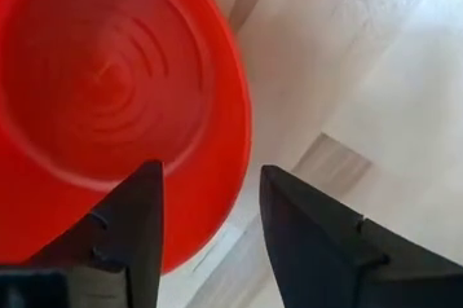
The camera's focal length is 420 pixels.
<question>Must the end effector translate rightward to align with the red bowl at (52,66)? True or false?</question>
<answer>False</answer>
<question>Looking through the gripper camera, what's the vertical distance between the gripper's aim line and the red bowl at (52,66) in metres?</question>
<answer>Looks like 0.017 m up.</answer>
<question>How far does the arm still need to advance before the fingertips are even with the red bowl at (52,66) in metres?</question>
<answer>Approx. 0.056 m.</answer>
